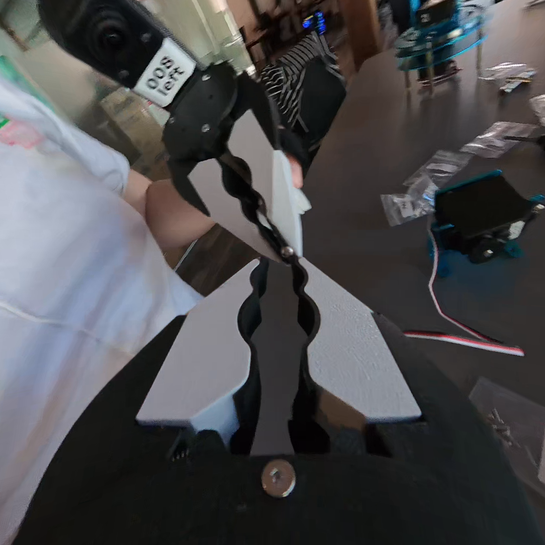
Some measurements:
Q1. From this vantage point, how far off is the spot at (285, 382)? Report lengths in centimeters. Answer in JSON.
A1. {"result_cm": 22.1}

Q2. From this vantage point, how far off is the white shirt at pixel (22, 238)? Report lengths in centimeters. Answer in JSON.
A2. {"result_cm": 21.3}

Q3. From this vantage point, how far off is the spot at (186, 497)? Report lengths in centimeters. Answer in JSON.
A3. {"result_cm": 4.7}

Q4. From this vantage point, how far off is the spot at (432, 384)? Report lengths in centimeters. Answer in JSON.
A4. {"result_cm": 6.8}

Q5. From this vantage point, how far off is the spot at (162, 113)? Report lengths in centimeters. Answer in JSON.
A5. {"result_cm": 273.2}

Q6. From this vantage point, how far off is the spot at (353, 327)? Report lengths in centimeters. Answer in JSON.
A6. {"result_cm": 8.8}

